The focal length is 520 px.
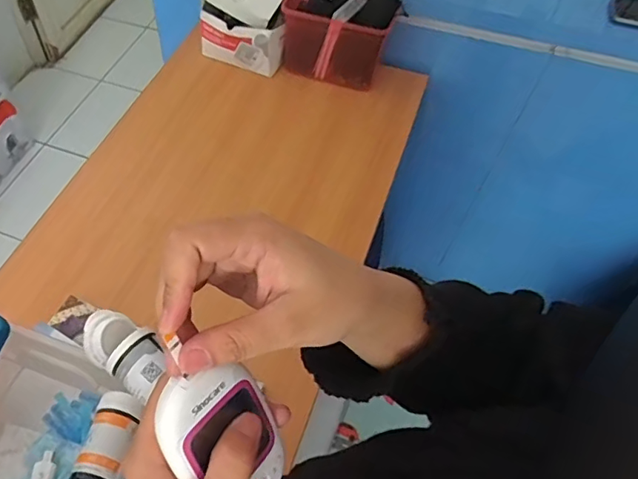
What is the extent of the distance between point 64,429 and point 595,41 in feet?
3.289

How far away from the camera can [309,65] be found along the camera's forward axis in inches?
38.74

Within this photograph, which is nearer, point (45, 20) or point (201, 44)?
point (201, 44)

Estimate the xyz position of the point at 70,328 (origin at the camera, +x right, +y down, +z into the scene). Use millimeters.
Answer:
(-337, 120, 662)

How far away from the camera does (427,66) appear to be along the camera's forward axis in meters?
1.053

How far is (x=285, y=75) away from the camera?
1.008 meters

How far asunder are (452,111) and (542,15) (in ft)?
0.824

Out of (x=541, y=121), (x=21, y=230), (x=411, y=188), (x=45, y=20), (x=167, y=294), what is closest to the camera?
(x=167, y=294)

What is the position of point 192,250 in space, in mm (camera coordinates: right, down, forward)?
(-55, 5, 216)

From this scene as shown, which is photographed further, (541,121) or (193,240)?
(541,121)

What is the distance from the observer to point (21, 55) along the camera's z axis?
1.950 meters

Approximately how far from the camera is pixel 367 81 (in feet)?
3.222

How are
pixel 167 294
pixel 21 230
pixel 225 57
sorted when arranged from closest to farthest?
pixel 167 294 < pixel 225 57 < pixel 21 230

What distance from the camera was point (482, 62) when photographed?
3.376 ft

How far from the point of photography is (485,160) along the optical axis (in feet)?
4.167

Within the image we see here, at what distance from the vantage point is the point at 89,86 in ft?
7.041

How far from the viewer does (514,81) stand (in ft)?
3.479

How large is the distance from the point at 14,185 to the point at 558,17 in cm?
167.8

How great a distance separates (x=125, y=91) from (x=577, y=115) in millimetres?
1592

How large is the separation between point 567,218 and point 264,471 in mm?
1275

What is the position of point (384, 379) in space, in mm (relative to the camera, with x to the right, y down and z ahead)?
(36, 83, 321)
